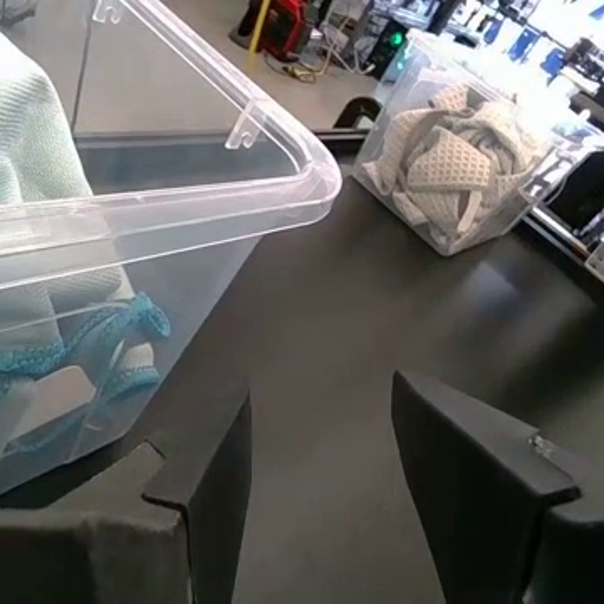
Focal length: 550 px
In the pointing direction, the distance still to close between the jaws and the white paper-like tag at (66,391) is 0.056 m.
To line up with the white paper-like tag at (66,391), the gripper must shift left.
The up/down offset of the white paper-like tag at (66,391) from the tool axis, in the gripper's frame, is 0.029 m down.
